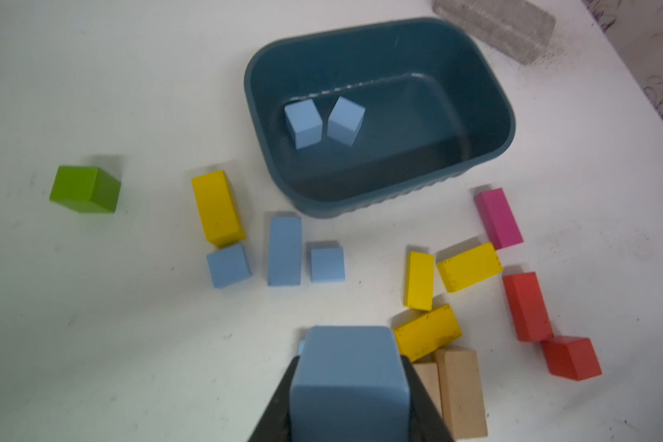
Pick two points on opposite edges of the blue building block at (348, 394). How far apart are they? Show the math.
Real span ~ 3.2 cm
Opposite edges: (289, 394), (409, 394)
Span in the image = 409 - 289 = 120 px
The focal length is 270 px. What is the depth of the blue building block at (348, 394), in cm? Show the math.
Distance = focal length * real span / span in the image = 270 * 3.2 / 120 = 7.2 cm
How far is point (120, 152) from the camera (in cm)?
26.6
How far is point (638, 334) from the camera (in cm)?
29.2
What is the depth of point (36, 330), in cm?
21.5
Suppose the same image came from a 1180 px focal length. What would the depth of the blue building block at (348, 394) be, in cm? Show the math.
Distance = focal length * real span / span in the image = 1180 * 3.2 / 120 = 31.5 cm
